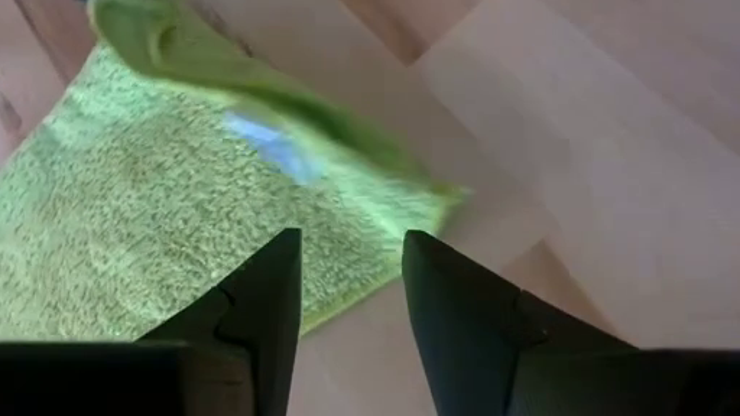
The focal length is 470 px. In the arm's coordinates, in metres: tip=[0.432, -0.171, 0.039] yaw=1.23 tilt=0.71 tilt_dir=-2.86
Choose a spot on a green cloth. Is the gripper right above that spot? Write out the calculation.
Green cloth: pixel (136, 198)
Spot straight below the gripper: (409, 257)
Gap right in the image ~ -0.110 m
Gap up in the image ~ 0.025 m
Image right, in the arm's axes = (cos(yaw), sin(yaw)) = (cos(1.23), sin(1.23)) = (0.334, 0.942)
Image up, in the arm's axes = (-sin(yaw), cos(yaw)) = (-0.942, 0.334)
Move = gap right * image right + gap up * image up = -0.110 * (0.334, 0.942) + 0.025 * (-0.942, 0.334) = (-0.060, -0.095) m
Target = tip + move = (0.432, -0.171) + (-0.060, -0.095) = (0.372, -0.266) m
Distance to move = sqrt((-0.060)**2 + (-0.095)**2) = 0.112 m
Lined up (within 0.02 m)? 0.112 >= 0.02, so no
